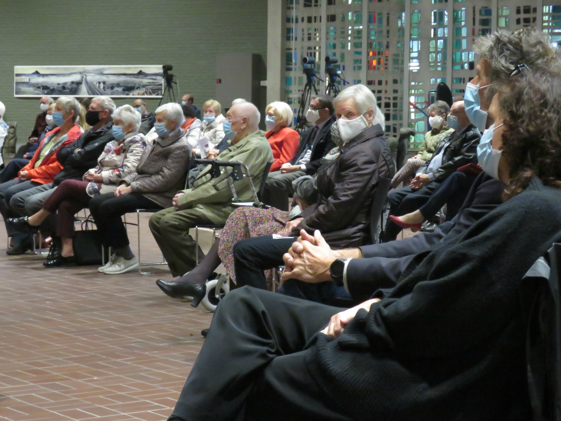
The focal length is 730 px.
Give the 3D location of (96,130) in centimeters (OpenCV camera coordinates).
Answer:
(-165, -71, 658)

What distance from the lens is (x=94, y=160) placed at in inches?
257

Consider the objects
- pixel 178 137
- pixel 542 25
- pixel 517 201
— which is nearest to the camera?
pixel 517 201

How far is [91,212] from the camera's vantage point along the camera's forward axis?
20.6 ft

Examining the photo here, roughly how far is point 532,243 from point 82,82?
17225 mm

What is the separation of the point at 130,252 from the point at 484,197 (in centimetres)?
453

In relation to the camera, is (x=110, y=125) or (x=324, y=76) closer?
(x=110, y=125)

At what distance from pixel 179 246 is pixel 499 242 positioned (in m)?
3.92

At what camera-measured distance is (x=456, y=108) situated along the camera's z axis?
5457mm

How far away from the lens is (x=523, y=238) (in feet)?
4.64

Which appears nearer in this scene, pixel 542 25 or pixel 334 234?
pixel 334 234

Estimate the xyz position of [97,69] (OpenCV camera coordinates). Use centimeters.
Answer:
(-433, -333, 1738)

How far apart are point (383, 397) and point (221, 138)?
8273 millimetres

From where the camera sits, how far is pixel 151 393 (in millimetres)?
3004

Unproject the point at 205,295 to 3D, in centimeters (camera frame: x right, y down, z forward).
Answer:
(-46, 53, 452)

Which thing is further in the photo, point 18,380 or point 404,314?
point 18,380

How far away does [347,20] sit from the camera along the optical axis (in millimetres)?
13352

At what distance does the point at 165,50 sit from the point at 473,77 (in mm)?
7730

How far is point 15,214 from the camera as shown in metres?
7.07

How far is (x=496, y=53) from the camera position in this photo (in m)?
2.32

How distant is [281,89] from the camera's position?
14117 mm

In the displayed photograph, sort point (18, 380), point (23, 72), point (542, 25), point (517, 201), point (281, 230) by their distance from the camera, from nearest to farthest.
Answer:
1. point (517, 201)
2. point (18, 380)
3. point (281, 230)
4. point (542, 25)
5. point (23, 72)

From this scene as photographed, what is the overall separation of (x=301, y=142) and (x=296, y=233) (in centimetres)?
344
